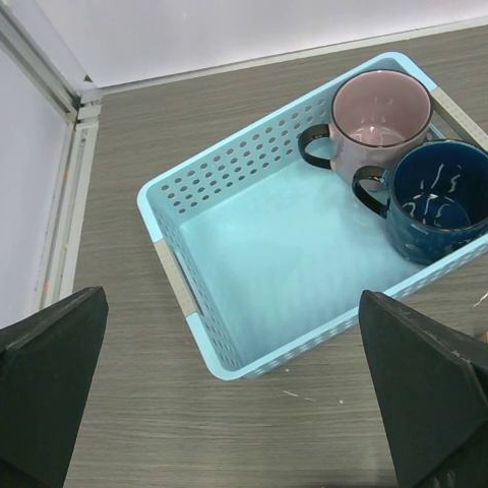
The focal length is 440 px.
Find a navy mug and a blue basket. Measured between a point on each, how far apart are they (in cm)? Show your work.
Navy mug: at (446, 182), depth ≈ 40.6 cm
Blue basket: at (272, 248), depth ≈ 46.2 cm
Difference across the image ≈ 16.9 cm
Depth difference = 46.2 − 40.6 = 5.6 cm
Straight-line distance = √(difference across the image² + depth difference²) = √(16.9² + 5.6²) = 17.8 cm
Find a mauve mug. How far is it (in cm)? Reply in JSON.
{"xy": [380, 111], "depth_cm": 43.0}
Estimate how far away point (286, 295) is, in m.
0.438
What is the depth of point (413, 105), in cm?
40.9
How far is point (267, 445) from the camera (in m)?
0.391
